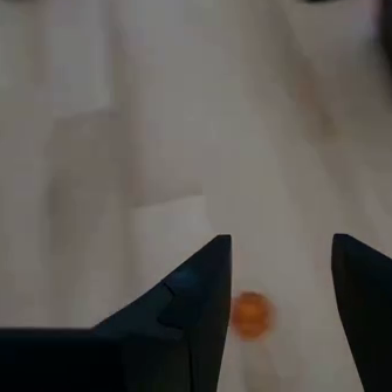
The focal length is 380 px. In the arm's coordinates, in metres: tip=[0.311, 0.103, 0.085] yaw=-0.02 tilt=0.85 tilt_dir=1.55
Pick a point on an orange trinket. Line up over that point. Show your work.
Orange trinket: at (251, 314)
Where the gripper would land: (263, 309)
Offset right in the picture: about -0.007 m
Offset up in the picture: about -0.002 m
Picture right, in the arm's axes = (cos(yaw), sin(yaw)) = (cos(-0.02), sin(-0.02)) = (1.000, -0.020)
Picture up, in the arm's axes = (-sin(yaw), cos(yaw)) = (0.020, 1.000)
Move = offset right * picture right + offset up * picture up = -0.007 * (1.000, -0.020) + (-0.002) * (0.020, 1.000) = (-0.007, -0.002) m
Target = tip + move = (0.311, 0.103) + (-0.007, -0.002) = (0.304, 0.101) m
Distance to move = sqrt((-0.007)^2 + (-0.002)^2) = 0.007 m
Lined up before moving (within 0.02 m)? 0.007 < 0.02, so yes
